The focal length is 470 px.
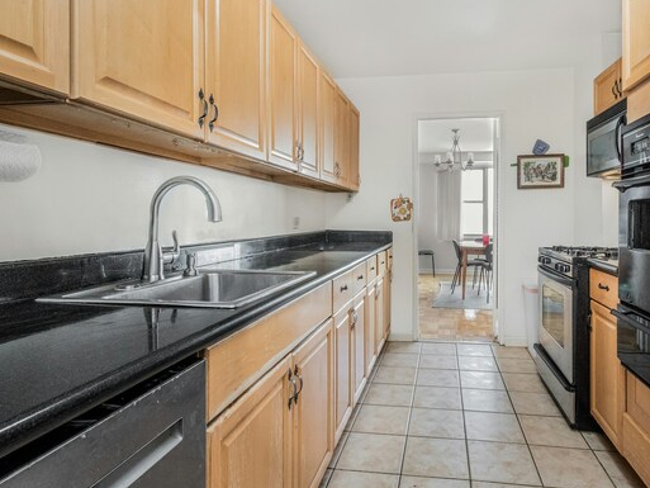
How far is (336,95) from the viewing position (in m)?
3.29

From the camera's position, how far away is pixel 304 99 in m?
2.53

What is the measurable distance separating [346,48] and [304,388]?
2.75 metres

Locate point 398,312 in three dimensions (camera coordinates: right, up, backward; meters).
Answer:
(0.66, -0.62, -4.25)

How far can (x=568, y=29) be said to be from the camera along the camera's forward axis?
10.3 feet

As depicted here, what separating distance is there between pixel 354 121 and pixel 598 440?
111 inches

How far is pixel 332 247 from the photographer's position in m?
3.72

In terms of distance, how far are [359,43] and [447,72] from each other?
104cm

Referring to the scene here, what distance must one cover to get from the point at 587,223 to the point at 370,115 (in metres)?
2.00

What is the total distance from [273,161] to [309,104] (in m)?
0.72

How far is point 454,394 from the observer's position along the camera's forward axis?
2.91 meters

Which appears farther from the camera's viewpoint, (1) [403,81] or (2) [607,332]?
(1) [403,81]

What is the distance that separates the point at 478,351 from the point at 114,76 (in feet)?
11.6

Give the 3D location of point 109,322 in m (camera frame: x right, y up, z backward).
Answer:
(-0.44, -0.16, -0.95)

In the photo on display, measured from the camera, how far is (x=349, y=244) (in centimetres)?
413

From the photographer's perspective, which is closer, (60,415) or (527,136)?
(60,415)

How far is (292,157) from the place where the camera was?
7.57ft

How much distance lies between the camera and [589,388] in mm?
2383

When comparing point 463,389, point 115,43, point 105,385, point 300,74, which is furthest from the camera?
point 463,389

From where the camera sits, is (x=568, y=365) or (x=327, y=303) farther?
(x=568, y=365)

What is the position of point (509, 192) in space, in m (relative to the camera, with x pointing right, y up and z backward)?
(1.58, 0.44, -4.01)

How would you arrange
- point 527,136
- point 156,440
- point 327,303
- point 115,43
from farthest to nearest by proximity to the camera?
1. point 527,136
2. point 327,303
3. point 115,43
4. point 156,440

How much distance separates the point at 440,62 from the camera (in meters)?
3.78
